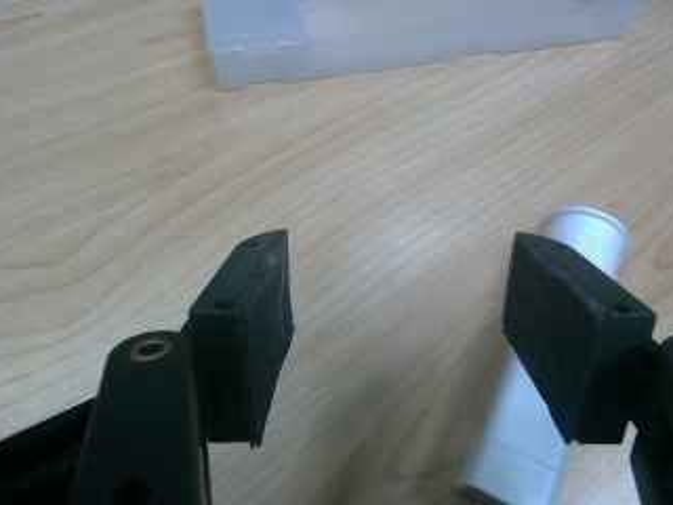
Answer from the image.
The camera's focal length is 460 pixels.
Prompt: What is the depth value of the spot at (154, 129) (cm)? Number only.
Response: 19.5

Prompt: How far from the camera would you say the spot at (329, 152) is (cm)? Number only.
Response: 18.6

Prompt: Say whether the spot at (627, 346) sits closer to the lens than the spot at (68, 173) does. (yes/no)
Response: yes

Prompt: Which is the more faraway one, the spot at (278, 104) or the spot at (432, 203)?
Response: spot at (278, 104)

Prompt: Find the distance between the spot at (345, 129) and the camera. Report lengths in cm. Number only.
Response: 19.4

